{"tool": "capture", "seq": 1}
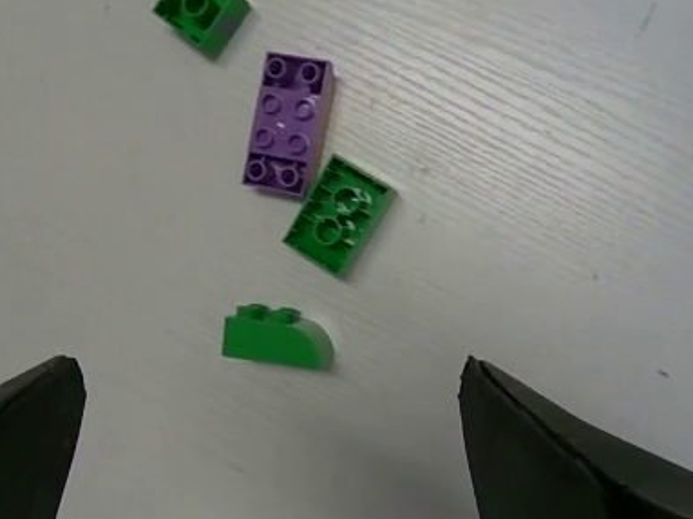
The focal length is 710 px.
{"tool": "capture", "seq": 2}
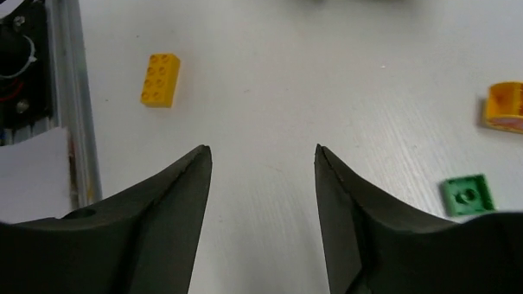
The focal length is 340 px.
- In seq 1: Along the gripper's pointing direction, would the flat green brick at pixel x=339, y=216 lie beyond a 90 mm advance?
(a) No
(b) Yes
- (b) Yes
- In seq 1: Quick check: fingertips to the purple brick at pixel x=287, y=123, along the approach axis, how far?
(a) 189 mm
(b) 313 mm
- (a) 189 mm
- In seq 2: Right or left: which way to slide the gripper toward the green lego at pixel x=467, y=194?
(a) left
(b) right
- (b) right
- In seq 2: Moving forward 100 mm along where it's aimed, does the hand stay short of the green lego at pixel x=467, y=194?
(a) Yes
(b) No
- (b) No
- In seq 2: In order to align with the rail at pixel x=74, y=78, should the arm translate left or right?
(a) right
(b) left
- (b) left
